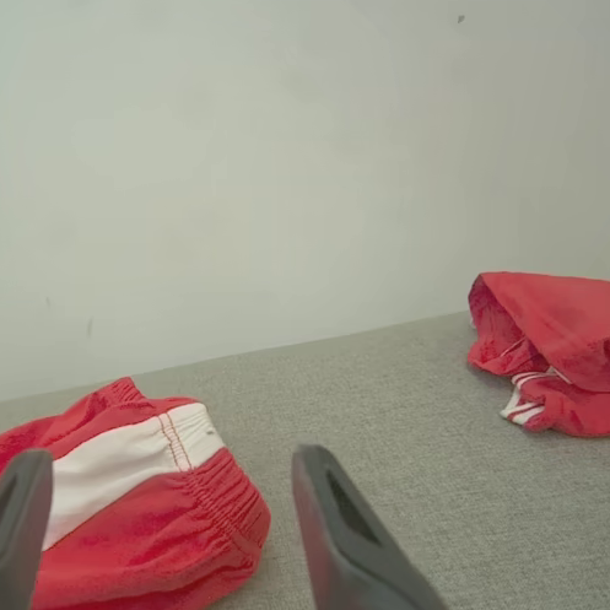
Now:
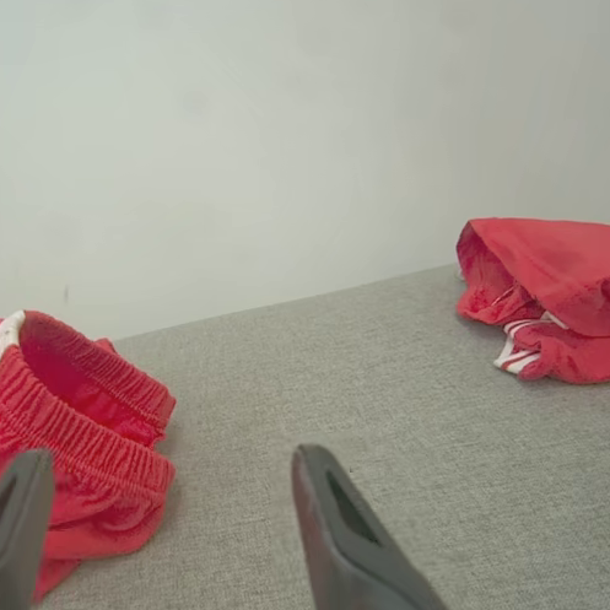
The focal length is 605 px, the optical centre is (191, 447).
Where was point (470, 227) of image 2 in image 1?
[481, 280]
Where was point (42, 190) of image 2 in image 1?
[71, 229]
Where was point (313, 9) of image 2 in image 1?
[335, 66]
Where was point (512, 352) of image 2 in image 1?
[518, 404]
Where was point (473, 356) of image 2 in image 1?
[480, 405]
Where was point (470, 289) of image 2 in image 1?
[481, 339]
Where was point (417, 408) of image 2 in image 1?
[426, 454]
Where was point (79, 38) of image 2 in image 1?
[112, 89]
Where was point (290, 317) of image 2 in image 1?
[305, 359]
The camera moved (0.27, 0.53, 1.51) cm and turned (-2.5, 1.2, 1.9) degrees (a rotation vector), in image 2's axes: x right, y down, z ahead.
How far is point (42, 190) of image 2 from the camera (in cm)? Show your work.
Match in image 1: (71, 229)
Lens distortion: small
With the camera's turn undone = (71, 229) rotated by (2.5, -1.2, -1.9) degrees = (48, 202)
Parallax in y = 202 - 190 = 12 px
Pixels from centre = 202 - 447 = -245 px
Depth = (focal length * move down - pixels from centre * move ahead) / parallax = (605 * 0.53 - (-245) * 1.51) / 12 = (320.65 - (-369.95)) / 12 = 690.6 / 12 = 57.6 cm
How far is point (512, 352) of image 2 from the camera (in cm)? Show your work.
Match in image 1: (518, 404)
Lens distortion: small
With the camera's turn undone = (518, 404) rotated by (2.5, -1.2, -1.9) degrees = (501, 367)
Parallax in y = 367 - 352 = 15 px
Pixels from centre = 367 - 447 = -80 px
Depth = (focal length * move down - pixels from centre * move ahead) / parallax = (605 * 0.53 - (-80) * 1.51) / 15 = (320.65 - (-120.8)) / 15 = 441.45 / 15 = 29.4 cm
